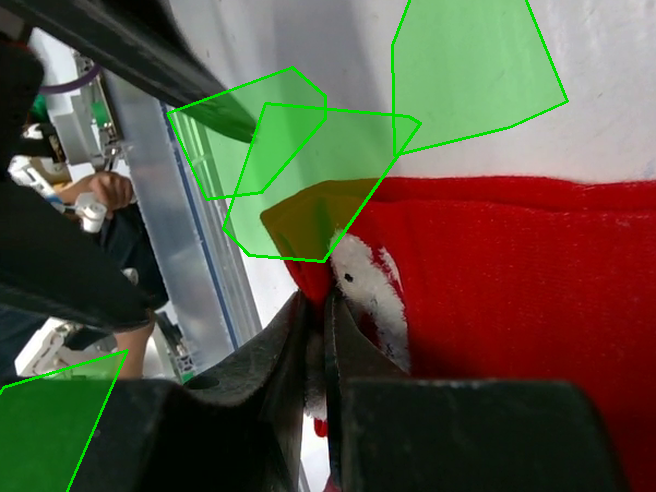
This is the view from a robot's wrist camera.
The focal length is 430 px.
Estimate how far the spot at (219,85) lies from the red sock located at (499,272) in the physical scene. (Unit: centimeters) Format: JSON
{"estimate_cm": 7.0}
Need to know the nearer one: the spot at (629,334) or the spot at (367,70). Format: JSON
{"estimate": "spot at (629,334)"}
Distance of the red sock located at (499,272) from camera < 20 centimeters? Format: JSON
{"estimate": true}
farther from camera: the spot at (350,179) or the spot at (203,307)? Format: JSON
{"estimate": "spot at (203,307)"}
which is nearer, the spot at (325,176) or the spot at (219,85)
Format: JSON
{"estimate": "spot at (219,85)"}
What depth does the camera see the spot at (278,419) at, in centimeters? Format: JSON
{"estimate_cm": 7.0}
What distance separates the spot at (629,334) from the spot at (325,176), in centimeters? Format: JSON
{"estimate_cm": 10.5}
